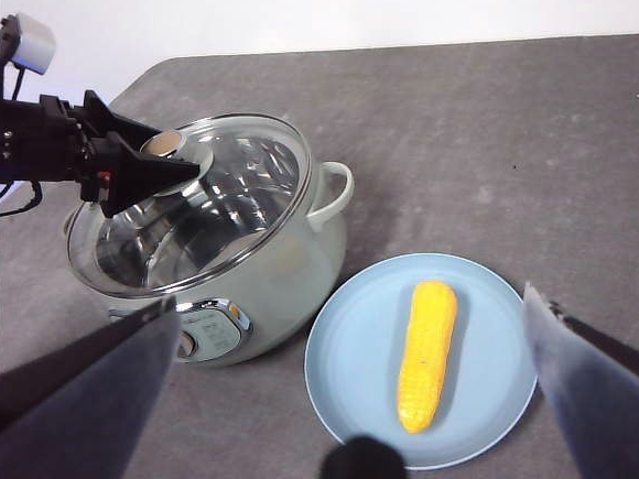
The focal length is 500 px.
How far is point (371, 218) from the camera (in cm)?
57.7
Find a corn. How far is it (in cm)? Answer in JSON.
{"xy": [426, 352], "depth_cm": 40.2}
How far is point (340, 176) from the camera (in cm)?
48.0
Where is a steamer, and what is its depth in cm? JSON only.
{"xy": [293, 249], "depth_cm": 42.1}
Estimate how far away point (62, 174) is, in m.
0.393
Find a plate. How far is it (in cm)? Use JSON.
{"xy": [347, 359], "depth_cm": 45.0}
